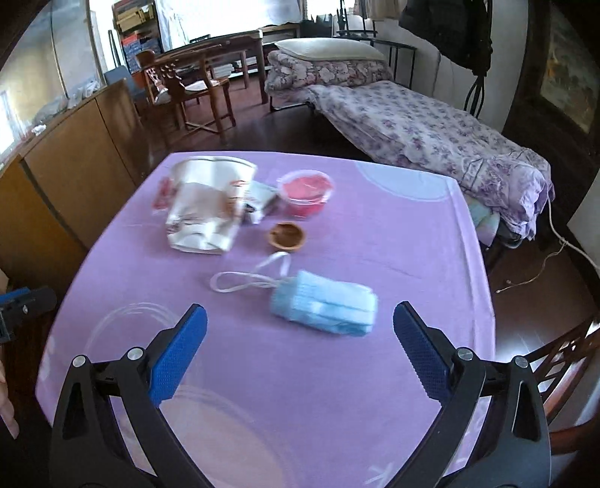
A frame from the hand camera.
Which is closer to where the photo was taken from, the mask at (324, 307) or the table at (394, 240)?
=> The mask
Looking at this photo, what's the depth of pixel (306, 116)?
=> Around 155.2 centimeters
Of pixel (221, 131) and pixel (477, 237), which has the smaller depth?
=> Pixel (477, 237)
